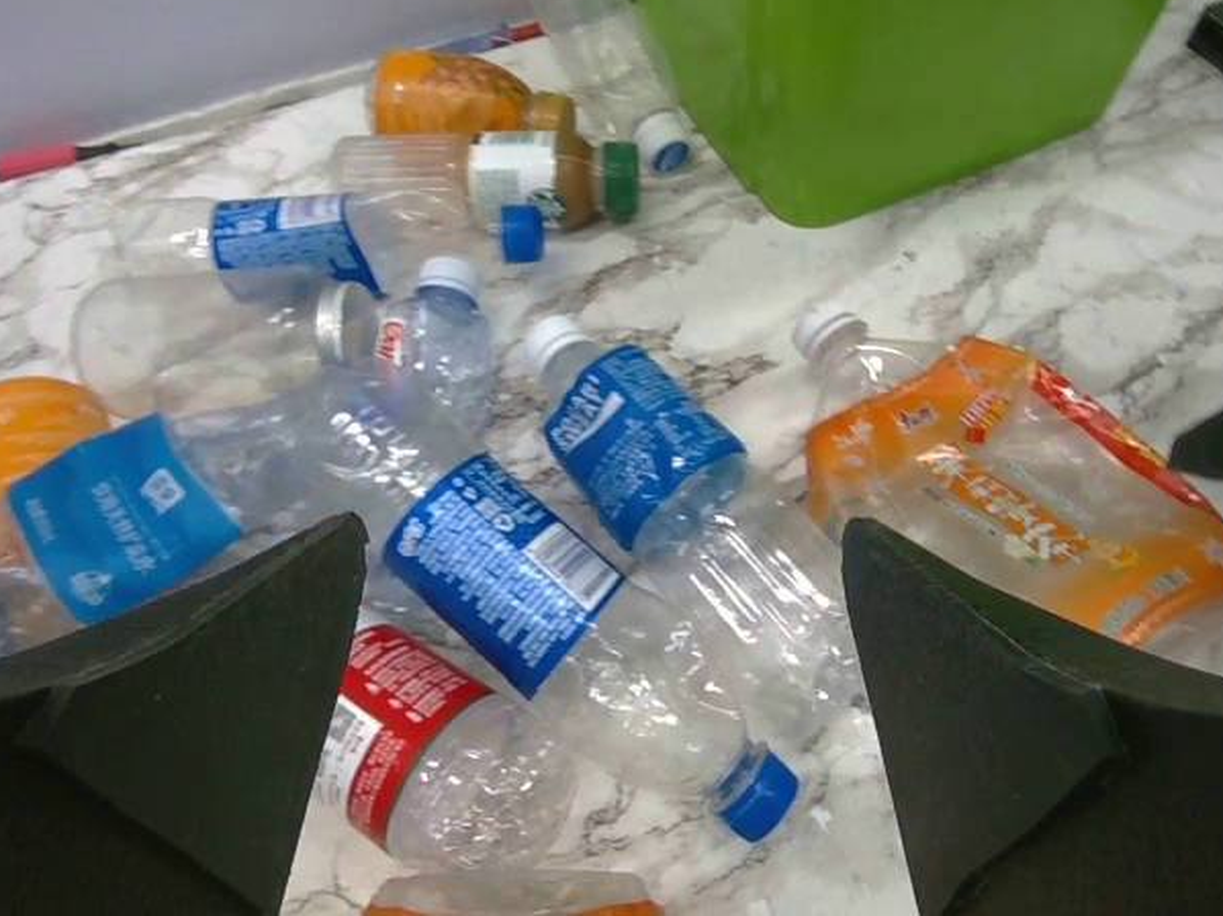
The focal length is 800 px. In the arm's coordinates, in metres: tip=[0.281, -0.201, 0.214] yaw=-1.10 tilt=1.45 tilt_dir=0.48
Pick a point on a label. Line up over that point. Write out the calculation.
Label: at (502, 569)
Going straight down, the gripper lands at: (647, 734)
Offset right in the image ≈ -0.049 m
Offset up in the image ≈ 0.049 m
Image right, in the arm's axes = (cos(yaw), sin(yaw)) = (cos(-1.10), sin(-1.10)) = (0.454, -0.891)
Image up, in the arm's axes = (-sin(yaw), cos(yaw)) = (0.891, 0.454)
Move = offset right * image right + offset up * image up = -0.049 * (0.454, -0.891) + 0.049 * (0.891, 0.454) = (0.021, 0.066) m
Goal = tip + move = (0.281, -0.201) + (0.021, 0.066) = (0.302, -0.135) m
Length of the move = sqrt(0.021^2 + 0.066^2) = 0.069 m
Already lined up (within 0.02 m)? 0.069 >= 0.02, so no
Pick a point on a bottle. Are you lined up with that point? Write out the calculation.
Bottle: at (725, 546)
Going straight down, the gripper lands at: (647, 734)
Offset right in the image ≈ 0.030 m
Offset up in the image ≈ 0.071 m
Image right, in the arm's axes = (cos(yaw), sin(yaw)) = (cos(-1.10), sin(-1.10)) = (0.454, -0.891)
Image up, in the arm's axes = (-sin(yaw), cos(yaw)) = (0.891, 0.454)
Move = offset right * image right + offset up * image up = 0.030 * (0.454, -0.891) + 0.071 * (0.891, 0.454) = (0.077, 0.006) m
Goal = tip + move = (0.281, -0.201) + (0.077, 0.006) = (0.358, -0.195) m
Length of the move = sqrt(0.077^2 + 0.006^2) = 0.077 m
Lined up (within 0.02 m)? 0.077 >= 0.02, so no
